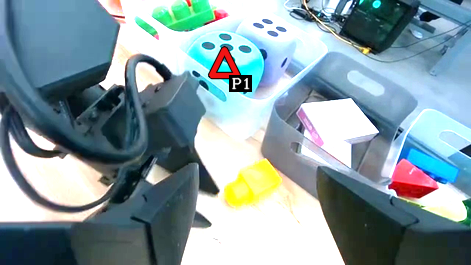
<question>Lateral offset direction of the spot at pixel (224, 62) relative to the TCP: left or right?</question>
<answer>left</answer>
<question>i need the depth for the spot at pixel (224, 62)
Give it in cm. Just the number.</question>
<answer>27.7</answer>
